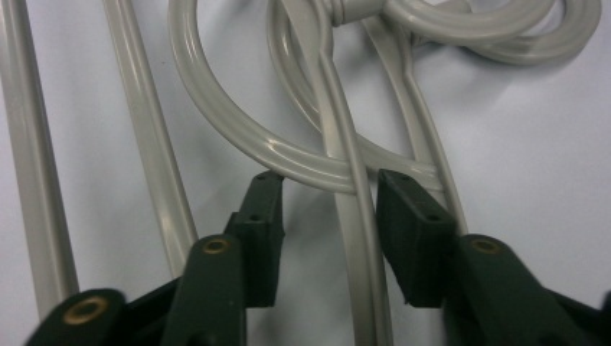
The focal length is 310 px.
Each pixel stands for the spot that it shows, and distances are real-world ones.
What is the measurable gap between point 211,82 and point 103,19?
0.341ft

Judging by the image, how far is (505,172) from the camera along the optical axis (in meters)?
0.120

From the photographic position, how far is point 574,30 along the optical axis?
0.422 ft

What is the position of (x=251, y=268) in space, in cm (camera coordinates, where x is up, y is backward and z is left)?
(-2.2, -7.3, 1.3)

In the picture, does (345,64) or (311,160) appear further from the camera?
(345,64)

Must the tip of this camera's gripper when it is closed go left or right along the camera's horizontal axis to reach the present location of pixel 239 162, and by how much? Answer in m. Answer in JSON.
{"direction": "left", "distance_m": 0.036}

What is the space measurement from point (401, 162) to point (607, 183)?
85mm

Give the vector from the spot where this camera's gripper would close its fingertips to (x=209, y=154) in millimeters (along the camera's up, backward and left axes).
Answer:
(15, -14, 49)

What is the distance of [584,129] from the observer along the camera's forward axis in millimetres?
122

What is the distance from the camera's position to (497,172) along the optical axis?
120 millimetres

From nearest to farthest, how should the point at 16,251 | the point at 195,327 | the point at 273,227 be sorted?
the point at 195,327 → the point at 273,227 → the point at 16,251

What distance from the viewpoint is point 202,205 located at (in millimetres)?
123

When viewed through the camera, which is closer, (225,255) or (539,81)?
(225,255)

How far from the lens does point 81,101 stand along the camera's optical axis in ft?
0.446

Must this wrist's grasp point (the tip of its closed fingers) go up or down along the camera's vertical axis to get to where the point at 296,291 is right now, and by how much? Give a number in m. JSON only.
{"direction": "down", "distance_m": 0.036}

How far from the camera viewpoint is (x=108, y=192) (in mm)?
126

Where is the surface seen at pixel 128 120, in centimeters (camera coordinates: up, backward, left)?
(2.3, -13.3, 7.5)

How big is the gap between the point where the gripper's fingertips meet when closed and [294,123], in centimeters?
3.0

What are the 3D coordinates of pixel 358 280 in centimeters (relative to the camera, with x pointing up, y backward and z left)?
(-2.7, -7.9, -1.3)

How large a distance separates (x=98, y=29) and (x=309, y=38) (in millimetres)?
113

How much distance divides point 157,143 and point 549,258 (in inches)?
5.46

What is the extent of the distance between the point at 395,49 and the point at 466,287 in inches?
3.69

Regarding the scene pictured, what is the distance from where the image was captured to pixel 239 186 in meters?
0.124

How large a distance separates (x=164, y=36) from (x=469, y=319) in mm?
155

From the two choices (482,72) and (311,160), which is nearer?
(311,160)

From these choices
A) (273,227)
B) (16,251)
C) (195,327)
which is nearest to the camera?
(195,327)

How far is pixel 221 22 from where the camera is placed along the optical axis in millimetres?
142
